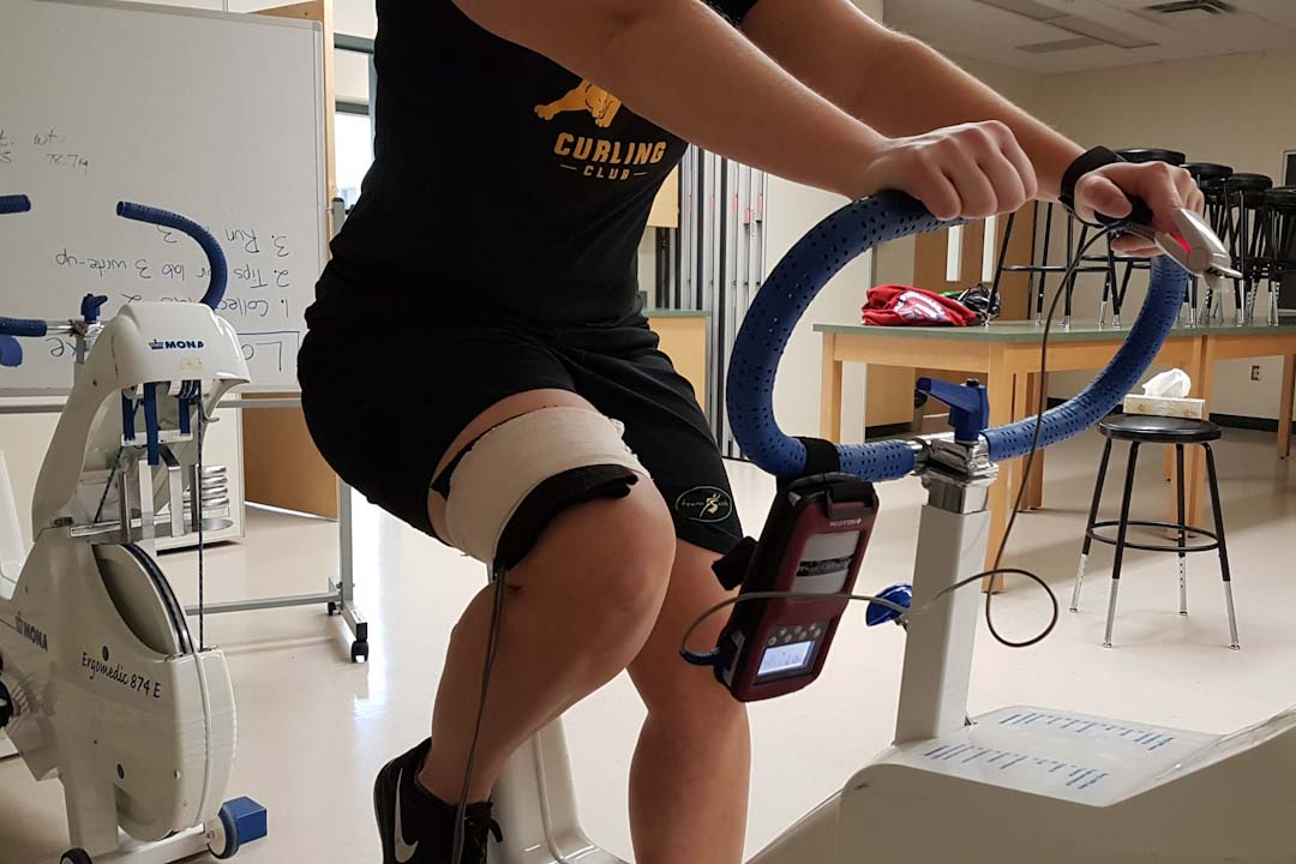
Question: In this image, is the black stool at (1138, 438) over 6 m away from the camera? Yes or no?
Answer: no

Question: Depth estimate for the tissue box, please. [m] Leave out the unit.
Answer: 4.53

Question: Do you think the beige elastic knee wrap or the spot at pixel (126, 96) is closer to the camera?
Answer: beige elastic knee wrap

